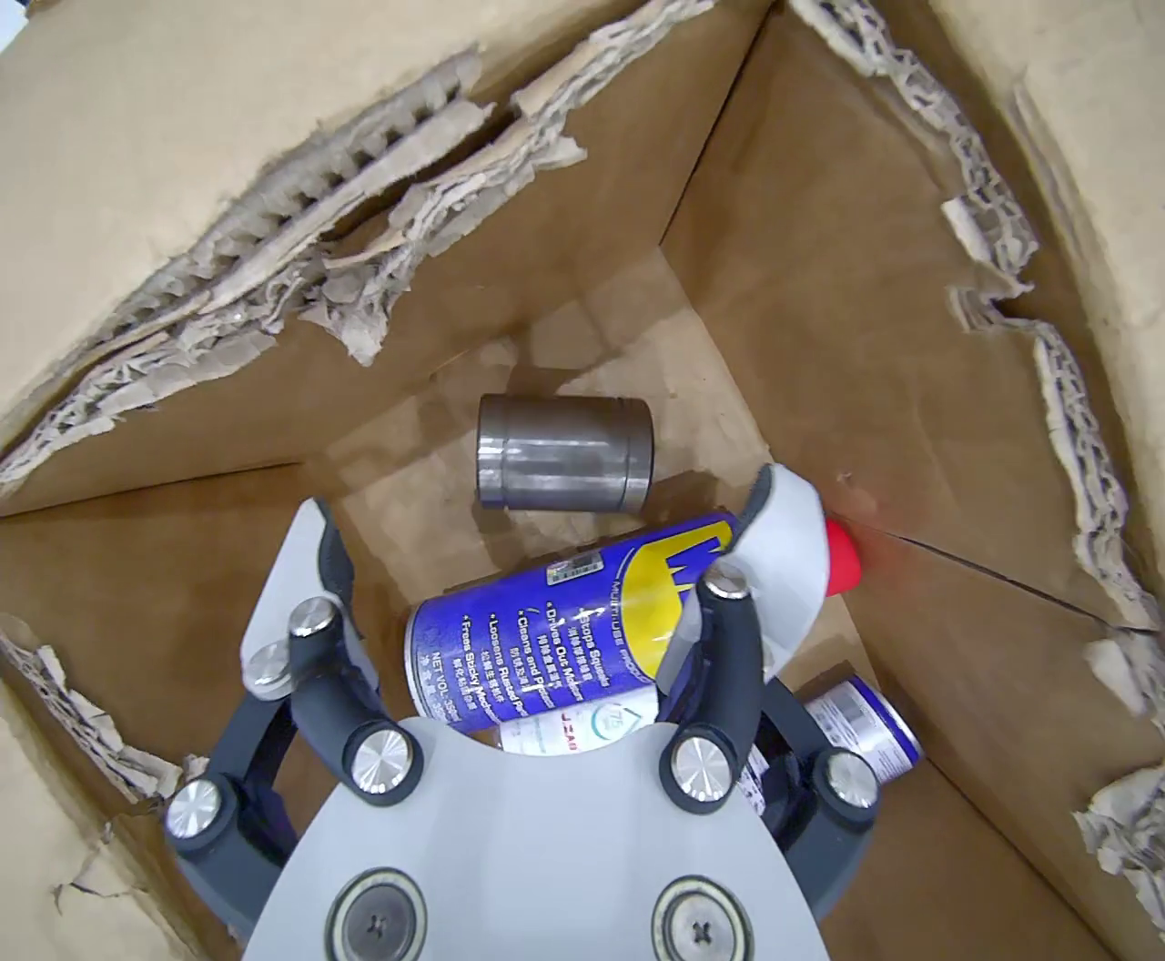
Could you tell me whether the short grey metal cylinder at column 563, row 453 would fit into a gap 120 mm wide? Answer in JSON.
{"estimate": true}
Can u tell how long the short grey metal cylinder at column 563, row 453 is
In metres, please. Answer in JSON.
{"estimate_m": 0.072}
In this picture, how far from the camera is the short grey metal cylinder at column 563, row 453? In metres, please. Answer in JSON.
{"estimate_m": 0.177}
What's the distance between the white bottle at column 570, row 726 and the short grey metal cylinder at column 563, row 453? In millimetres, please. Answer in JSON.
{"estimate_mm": 129}
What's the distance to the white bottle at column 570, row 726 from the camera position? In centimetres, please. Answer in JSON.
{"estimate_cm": 20.3}
